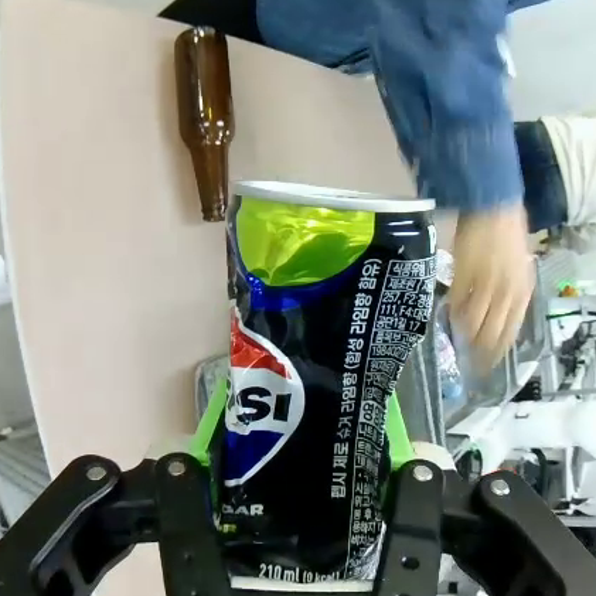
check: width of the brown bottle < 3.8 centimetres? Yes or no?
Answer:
No.
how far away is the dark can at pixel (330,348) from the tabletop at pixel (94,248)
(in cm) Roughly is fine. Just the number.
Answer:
36
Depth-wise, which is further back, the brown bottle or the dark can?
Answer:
brown bottle
